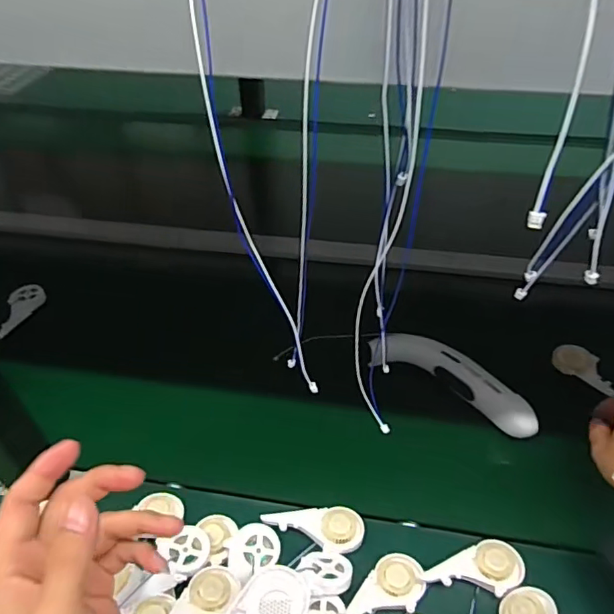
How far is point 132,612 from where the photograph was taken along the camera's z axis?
39.2 cm

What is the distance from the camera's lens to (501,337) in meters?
0.69

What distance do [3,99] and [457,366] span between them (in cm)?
137.2

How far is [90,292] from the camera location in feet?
2.70

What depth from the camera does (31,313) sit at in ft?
2.44

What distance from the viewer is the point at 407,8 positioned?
20.4cm

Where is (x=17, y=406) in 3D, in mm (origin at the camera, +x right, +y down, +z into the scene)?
(-262, 93, 462)

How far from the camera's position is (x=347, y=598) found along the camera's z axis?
41.7 cm

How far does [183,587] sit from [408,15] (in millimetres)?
432

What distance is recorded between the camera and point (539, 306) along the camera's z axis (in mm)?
657

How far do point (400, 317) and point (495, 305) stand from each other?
12.5 centimetres

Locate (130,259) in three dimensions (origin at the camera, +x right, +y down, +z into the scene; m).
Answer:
(-0.285, -0.069, 0.860)

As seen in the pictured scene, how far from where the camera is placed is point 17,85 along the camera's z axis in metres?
1.39

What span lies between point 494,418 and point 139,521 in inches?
16.26

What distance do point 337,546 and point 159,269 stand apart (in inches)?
23.06

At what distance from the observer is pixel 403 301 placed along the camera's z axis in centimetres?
73.1

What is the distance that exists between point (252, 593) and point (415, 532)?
0.18 meters

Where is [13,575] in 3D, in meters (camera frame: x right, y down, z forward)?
(-0.146, 0.135, 0.243)
